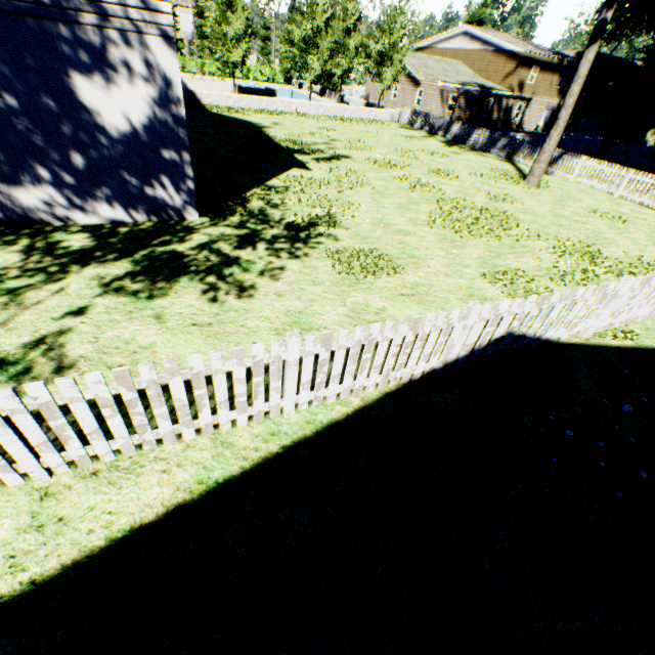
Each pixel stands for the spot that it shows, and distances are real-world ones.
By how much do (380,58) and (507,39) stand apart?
20.9m

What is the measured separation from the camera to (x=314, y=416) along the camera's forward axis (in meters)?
4.18

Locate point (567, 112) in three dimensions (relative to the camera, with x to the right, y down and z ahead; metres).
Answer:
(10.49, -9.42, 14.32)

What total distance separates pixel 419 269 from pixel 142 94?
269 inches

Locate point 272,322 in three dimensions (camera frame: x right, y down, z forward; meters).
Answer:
(-0.93, -0.08, 5.54)

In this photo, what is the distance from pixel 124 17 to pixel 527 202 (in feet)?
47.3

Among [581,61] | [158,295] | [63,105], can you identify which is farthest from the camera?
[581,61]

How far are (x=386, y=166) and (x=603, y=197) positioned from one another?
11004 mm

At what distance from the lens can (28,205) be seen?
694 centimetres

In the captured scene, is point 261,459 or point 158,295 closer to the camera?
point 261,459

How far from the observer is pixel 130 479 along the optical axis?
3.32 m

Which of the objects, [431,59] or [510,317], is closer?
[510,317]

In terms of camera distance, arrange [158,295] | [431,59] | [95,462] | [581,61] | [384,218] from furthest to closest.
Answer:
[431,59], [581,61], [384,218], [158,295], [95,462]

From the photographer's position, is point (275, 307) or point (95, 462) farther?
point (275, 307)

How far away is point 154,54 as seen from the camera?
6273 mm

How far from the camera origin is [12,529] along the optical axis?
288cm

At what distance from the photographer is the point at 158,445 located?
3.63 meters

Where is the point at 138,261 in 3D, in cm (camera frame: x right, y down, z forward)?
(-377, -132, 654)

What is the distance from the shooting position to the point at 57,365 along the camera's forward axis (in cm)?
432

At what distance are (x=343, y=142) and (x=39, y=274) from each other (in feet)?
58.7

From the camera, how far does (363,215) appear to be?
10148 mm

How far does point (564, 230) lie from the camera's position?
11.4m

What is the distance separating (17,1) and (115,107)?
1708 mm
